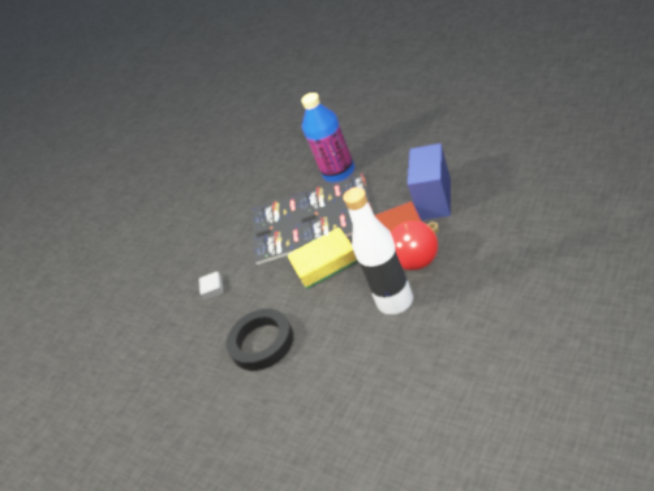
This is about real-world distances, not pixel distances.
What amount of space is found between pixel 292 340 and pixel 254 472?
0.233 metres

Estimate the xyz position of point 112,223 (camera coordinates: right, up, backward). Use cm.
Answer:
(-47.9, 5.0, -163.8)

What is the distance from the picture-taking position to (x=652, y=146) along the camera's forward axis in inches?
50.14

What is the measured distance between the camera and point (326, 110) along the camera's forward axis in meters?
1.407

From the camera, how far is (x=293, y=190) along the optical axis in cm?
150.8

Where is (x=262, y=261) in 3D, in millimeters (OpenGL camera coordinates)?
(-120, -29, -1375)

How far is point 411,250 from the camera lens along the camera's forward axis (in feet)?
3.905

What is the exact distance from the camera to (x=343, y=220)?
137.7cm

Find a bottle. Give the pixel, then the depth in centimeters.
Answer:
(326, 141), 141.8 centimeters

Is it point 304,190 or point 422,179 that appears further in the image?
point 304,190

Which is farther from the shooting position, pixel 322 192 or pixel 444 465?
pixel 322 192

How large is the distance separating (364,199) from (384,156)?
0.455 meters

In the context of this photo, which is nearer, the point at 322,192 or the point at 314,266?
the point at 314,266

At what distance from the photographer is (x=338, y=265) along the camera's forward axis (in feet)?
4.215

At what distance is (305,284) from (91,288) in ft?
1.604

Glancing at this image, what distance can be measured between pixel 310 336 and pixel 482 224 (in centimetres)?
34.9

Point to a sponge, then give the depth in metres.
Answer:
(323, 258), 1.281 metres

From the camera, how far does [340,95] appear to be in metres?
1.712

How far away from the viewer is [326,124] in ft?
4.595

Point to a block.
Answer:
[429, 181]
